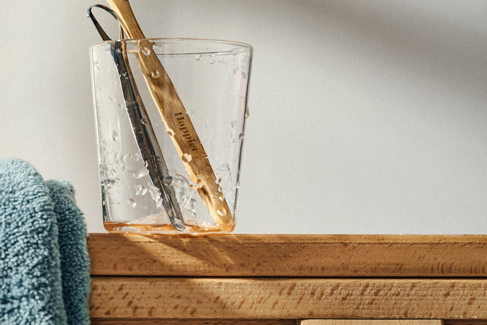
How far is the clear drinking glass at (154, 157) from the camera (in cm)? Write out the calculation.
Endpoints: (171, 37), (171, 233)
True size ≈ 11.2 cm
Size in pixels = 233 - 37 = 196 px
Focal length ≈ 1710 px
Distance = focal length × true size / size in pixels = 1710 × 11.2 / 196 = 97.7 cm
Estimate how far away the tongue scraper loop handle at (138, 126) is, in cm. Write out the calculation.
Endpoints: (96, 4), (183, 230)
True size ≈ 13.8 cm
Size in pixels = √((183 - 96)² + (230 - 4)²) = 242 px
Distance = focal length × true size / size in pixels = 1710 × 13.8 / 242 = 97.5 cm
